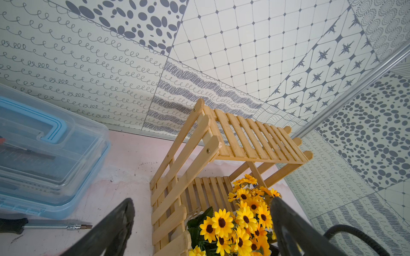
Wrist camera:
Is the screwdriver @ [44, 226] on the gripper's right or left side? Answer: left
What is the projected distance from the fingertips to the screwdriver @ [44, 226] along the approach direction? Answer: approximately 8.8cm
